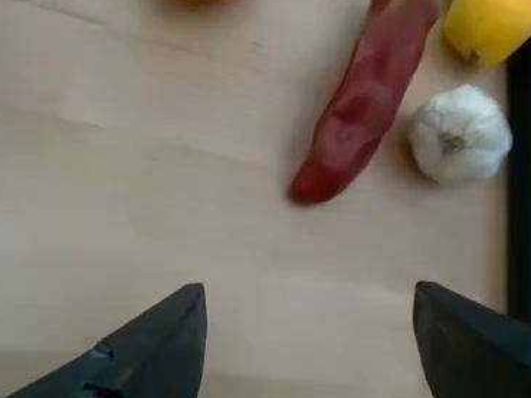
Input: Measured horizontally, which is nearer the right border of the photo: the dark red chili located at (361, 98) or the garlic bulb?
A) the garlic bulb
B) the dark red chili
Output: A) the garlic bulb
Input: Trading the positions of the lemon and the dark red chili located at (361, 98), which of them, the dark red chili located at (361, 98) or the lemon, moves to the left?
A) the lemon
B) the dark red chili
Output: A) the lemon
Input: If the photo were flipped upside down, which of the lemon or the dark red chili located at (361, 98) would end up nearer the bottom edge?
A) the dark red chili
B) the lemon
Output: B) the lemon
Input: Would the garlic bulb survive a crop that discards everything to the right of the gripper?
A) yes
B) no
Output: B) no
